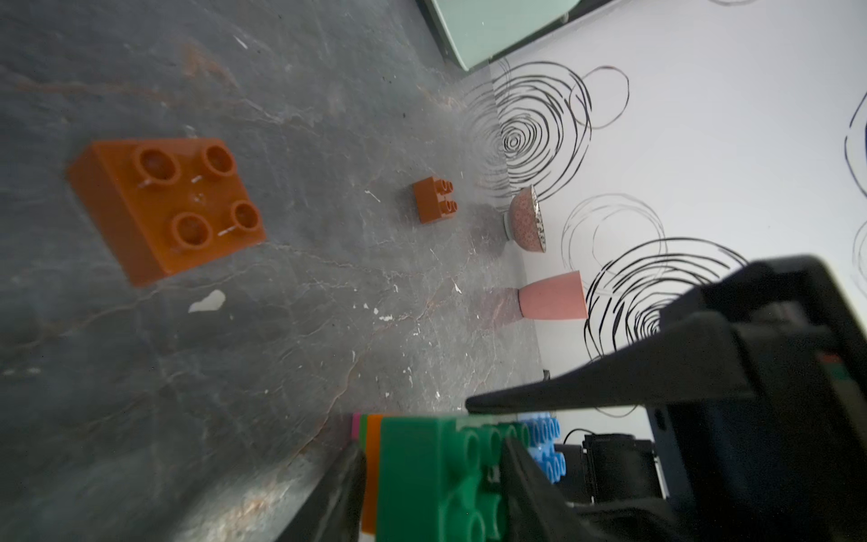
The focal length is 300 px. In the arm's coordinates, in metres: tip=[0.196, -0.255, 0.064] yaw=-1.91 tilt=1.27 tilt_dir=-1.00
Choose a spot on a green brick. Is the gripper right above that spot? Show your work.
Green brick: pixel (438, 460)
Going straight down, the gripper lands at: (298, 437)
Gap right in the picture ≈ -0.021 m (as if seen from straight overhead; perspective puts the point's pixel right of the landing spot)
Gap up in the picture ≈ 0.000 m
Picture right, in the arm's axes = (cos(yaw), sin(yaw)) = (cos(-1.91), sin(-1.91)) = (-0.333, -0.943)
Picture up, in the arm's axes = (-sin(yaw), cos(yaw)) = (0.943, -0.333)
Move = gap right × picture right + gap up × picture up = -0.021 × (-0.333, -0.943) + 0.000 × (0.943, -0.333) = (0.007, 0.020) m
New position = tip + move = (0.196, -0.255) + (0.007, 0.020) = (0.203, -0.235) m
Distance to move = √(0.007² + 0.020²) = 0.021 m
Lined up (within 0.02 m)? 0.021 ≥ 0.02, so no
